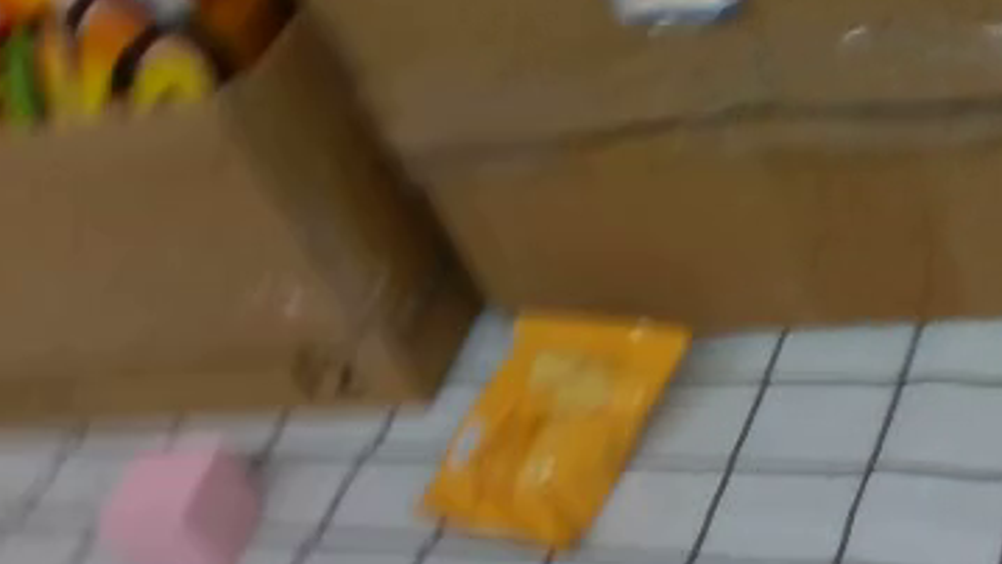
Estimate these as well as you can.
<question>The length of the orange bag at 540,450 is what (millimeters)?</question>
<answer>80 mm.</answer>
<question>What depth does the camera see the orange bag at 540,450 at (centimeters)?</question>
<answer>The camera is 54.7 cm from the orange bag at 540,450.</answer>
